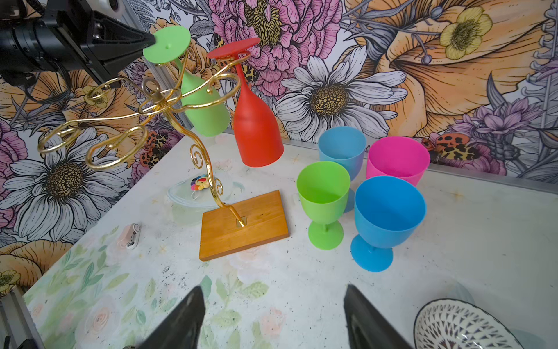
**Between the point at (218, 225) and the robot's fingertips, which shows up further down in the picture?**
the robot's fingertips

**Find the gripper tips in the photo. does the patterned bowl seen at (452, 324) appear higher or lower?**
lower

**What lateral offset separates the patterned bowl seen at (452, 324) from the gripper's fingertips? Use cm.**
26.1 right

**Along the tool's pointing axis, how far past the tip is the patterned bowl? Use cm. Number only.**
10.2

